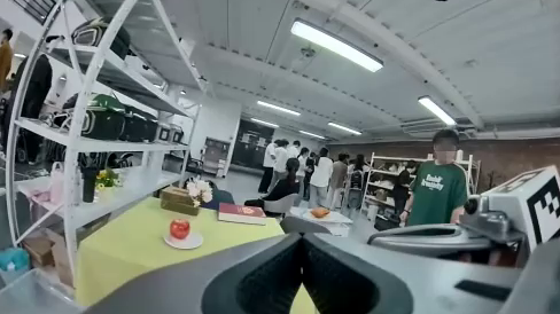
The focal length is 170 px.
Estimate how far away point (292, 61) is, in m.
2.920
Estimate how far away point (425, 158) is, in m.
3.788
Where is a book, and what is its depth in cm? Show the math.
Pixel: (239, 214)
Opposite edges: (218, 211), (265, 217)
Span in pixels = √((265 − 218)² + (217 − 211)²) = 47 px
Actual span ≈ 26.4 cm
Distance = focal length × actual span / span in pixels = 170 × 26.4 / 47 = 95.5 cm
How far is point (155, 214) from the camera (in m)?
0.671
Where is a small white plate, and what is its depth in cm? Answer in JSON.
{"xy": [193, 241], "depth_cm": 57.8}
